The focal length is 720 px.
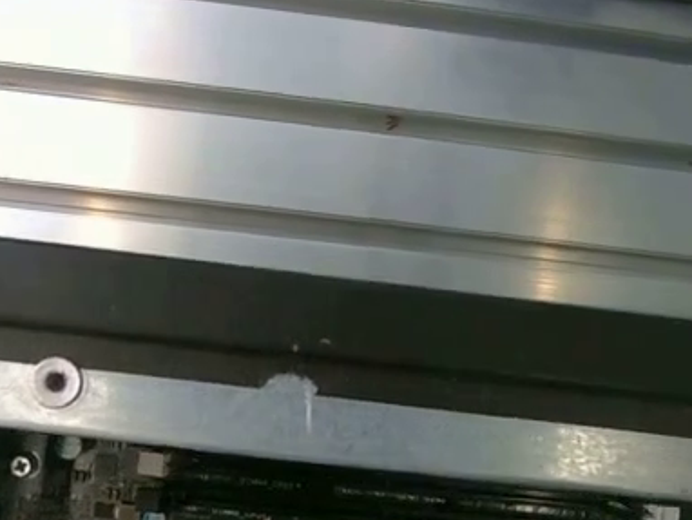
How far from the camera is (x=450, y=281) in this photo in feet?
0.84

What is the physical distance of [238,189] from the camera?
0.822 feet

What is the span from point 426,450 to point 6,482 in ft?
0.60

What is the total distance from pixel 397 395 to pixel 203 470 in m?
0.15

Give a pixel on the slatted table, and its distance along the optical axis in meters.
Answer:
(278, 73), 0.258 meters

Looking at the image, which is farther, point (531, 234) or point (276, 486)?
point (531, 234)

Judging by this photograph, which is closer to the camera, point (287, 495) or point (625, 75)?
point (287, 495)

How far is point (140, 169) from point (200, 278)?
0.19 meters

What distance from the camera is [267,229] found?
25.1cm

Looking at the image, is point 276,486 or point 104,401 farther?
point 276,486

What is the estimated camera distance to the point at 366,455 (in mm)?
72

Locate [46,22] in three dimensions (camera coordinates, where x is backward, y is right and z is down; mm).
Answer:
(-244, -103, -81)

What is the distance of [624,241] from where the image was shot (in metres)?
0.26

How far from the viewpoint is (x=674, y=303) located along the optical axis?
26.1cm

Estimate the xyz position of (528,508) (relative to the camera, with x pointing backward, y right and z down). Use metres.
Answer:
(-0.221, 0.057, 0.077)

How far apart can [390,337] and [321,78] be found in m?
0.20

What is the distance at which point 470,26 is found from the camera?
10.61 inches

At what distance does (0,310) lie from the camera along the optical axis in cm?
6.9
